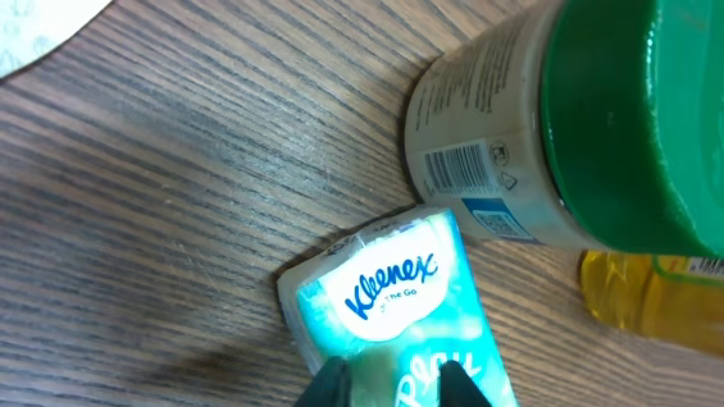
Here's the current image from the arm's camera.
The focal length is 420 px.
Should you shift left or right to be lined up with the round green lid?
Pretty sure it's right.
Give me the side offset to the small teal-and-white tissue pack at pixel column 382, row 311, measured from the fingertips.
Looks like 0.6 centimeters to the left.
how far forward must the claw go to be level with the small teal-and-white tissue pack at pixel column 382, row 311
1.5 centimeters more.
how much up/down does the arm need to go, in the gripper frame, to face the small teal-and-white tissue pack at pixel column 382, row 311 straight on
Should be 0.8 centimeters up.
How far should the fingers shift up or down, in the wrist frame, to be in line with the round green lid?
That's 6.5 centimeters up, gripper frame.
